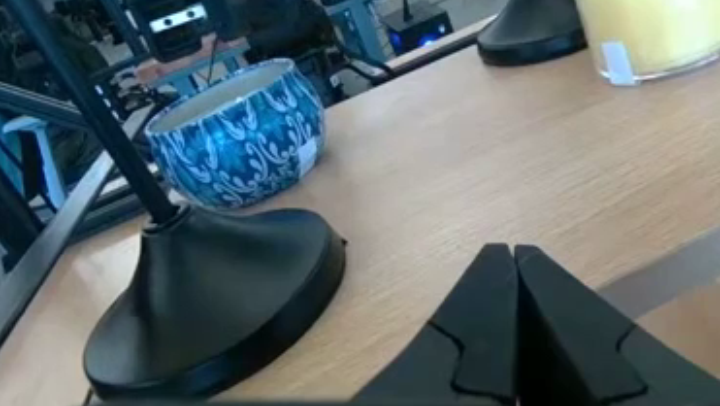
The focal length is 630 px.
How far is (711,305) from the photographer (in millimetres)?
287

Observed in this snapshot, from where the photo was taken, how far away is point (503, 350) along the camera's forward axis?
0.224 ft

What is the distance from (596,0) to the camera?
0.604 ft

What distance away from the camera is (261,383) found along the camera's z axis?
0.460 feet

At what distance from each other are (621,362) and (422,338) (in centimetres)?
2.2

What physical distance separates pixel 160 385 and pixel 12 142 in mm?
742

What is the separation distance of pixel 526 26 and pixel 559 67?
0.029 meters

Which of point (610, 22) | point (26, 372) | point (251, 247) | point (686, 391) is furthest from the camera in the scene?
point (26, 372)

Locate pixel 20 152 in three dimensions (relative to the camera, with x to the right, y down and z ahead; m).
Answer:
(-0.388, -0.061, 0.794)

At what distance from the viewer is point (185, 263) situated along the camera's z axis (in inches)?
6.15

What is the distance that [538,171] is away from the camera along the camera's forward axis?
0.167 m

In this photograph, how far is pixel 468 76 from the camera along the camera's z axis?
25.6 centimetres

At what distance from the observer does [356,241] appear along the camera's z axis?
17.6 centimetres

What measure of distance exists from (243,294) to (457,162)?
0.078 metres

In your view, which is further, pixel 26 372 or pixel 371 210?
pixel 26 372

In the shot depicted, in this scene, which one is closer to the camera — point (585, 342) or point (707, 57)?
point (585, 342)

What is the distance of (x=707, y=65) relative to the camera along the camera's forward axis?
17.7 cm

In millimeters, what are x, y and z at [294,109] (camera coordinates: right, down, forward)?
(-22, -32, 220)

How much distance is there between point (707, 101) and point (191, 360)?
14.4 cm

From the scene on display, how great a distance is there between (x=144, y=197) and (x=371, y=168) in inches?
3.13

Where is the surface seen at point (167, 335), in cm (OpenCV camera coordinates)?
(-4.1, 2.9, 14.8)

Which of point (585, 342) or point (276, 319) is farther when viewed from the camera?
point (276, 319)

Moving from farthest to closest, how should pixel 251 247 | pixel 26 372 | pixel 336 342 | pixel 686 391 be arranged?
pixel 26 372, pixel 251 247, pixel 336 342, pixel 686 391
